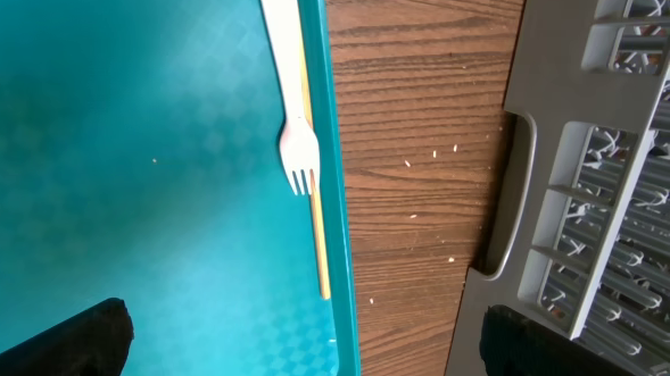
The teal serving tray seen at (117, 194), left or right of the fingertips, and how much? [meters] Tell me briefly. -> It's 0.12 m left.
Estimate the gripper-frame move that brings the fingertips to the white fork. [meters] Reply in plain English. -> 0.02 m left, 0.08 m up and 0.17 m forward in the hand's frame.
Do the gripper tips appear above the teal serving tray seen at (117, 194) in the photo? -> No.
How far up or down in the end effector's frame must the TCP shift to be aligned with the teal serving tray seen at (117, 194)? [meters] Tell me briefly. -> Shift 0.03 m down.
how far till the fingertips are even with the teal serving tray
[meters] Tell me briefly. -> Approximately 0.13 m.
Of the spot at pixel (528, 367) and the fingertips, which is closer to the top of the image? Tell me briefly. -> The fingertips are nearer the top of the image than the spot at pixel (528, 367).
